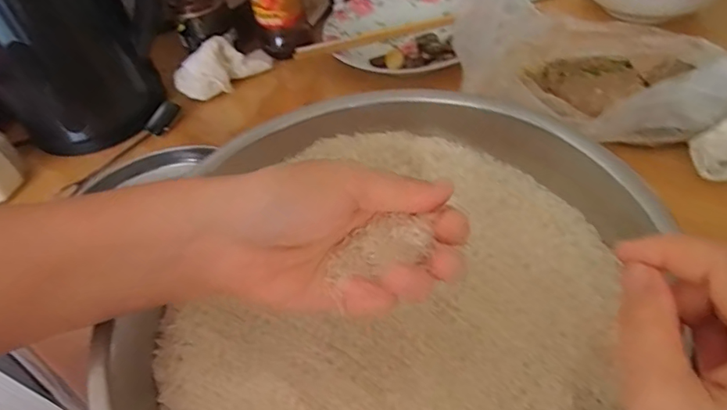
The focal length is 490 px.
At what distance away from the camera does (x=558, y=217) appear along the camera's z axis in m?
0.302

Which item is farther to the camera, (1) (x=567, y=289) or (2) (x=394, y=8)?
(2) (x=394, y=8)

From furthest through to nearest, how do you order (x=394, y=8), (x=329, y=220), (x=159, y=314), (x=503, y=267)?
(x=394, y=8), (x=503, y=267), (x=159, y=314), (x=329, y=220)

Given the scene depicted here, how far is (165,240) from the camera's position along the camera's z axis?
21.6 cm

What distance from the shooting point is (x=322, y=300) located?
23.7 cm

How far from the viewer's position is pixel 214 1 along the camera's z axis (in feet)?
1.810

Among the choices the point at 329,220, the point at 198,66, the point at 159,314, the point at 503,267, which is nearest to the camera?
the point at 329,220

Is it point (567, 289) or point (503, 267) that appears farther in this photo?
point (503, 267)

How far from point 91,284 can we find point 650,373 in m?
0.223

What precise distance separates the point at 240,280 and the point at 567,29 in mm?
423

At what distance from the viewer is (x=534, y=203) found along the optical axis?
314 millimetres

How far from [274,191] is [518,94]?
32.6 cm

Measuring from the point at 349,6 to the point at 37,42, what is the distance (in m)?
0.330

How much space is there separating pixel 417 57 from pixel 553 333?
14.66 inches

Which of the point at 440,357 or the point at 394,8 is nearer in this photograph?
the point at 440,357

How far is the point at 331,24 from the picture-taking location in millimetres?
589

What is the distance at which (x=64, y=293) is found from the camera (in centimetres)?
21.5

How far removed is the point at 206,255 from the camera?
21.7 cm

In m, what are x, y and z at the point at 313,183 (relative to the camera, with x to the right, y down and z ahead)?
(-0.022, -0.009, 0.213)

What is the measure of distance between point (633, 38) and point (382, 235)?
0.373m

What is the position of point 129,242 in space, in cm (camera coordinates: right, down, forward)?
(-10.2, 1.7, 21.6)

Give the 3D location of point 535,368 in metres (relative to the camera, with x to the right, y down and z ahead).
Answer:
(0.090, 0.086, 0.249)

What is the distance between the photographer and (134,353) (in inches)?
9.87
